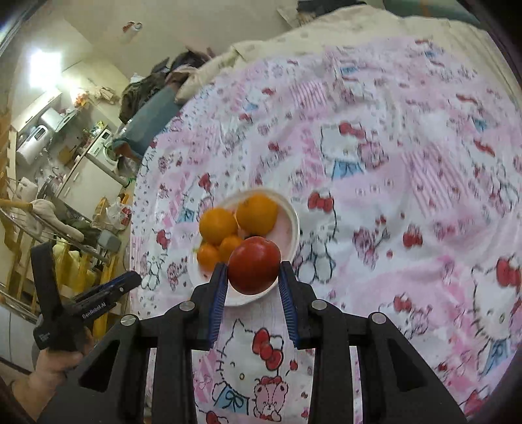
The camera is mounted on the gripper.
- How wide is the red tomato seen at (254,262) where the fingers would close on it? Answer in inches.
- I'd estimate 1.5 inches.
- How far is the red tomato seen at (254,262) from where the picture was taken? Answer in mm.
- It's 114 millimetres away.
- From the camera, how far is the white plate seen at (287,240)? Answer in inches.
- I'd estimate 11.0 inches.
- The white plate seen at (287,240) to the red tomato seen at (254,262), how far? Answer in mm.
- That's roughly 171 millimetres.
